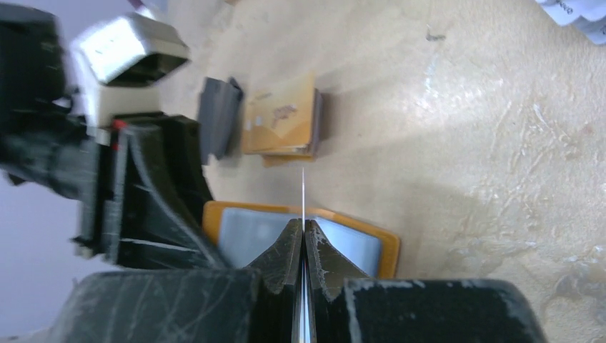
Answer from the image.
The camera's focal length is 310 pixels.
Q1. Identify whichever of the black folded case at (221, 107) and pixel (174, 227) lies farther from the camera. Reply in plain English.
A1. In this photo, of the black folded case at (221, 107) and pixel (174, 227), the more distant one is the black folded case at (221, 107).

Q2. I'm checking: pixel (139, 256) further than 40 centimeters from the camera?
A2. nope

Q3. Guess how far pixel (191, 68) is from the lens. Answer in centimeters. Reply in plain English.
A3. The range from the camera to pixel (191, 68) is 53.8 centimeters.

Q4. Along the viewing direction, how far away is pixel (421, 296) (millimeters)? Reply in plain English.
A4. Pixel (421, 296) lies at roughly 32 millimeters from the camera.

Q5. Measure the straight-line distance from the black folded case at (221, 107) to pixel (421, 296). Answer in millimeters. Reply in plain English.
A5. Going straight from the black folded case at (221, 107) to pixel (421, 296) covers 362 millimeters.

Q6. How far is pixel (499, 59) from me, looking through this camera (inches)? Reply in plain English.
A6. Pixel (499, 59) has a depth from the camera of 6.1 inches.

